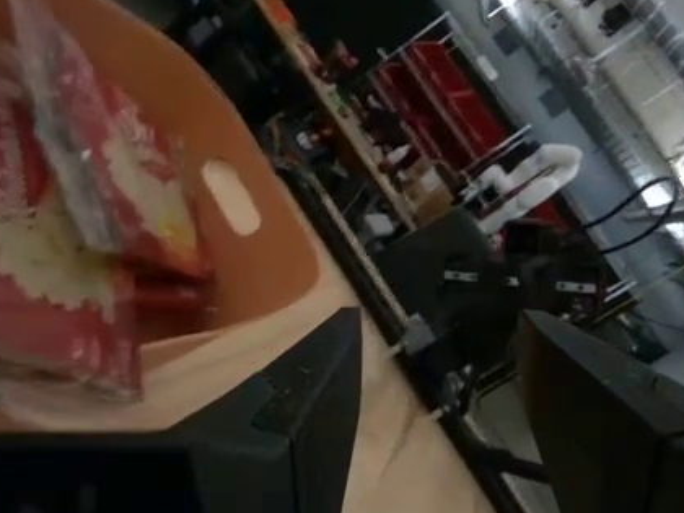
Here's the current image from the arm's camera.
left/right + up/down from the tool axis to the bags at (12, 222)
[inches] Answer in JSON. Count right and down as positive. Answer: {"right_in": -5.3, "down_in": -0.1}
Along the viewing direction, how far away is the bags at (12, 222) (inches)? Answer in JSON. Answer: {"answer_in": 6.7}
quick check: the tub at (263, 253) left or right of the tool tip
Answer in JSON. Answer: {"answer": "left"}
How much more forward travel do the fingers need to be level with the tub at (263, 253) (inches)? Answer in JSON. Answer: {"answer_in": 9.0}
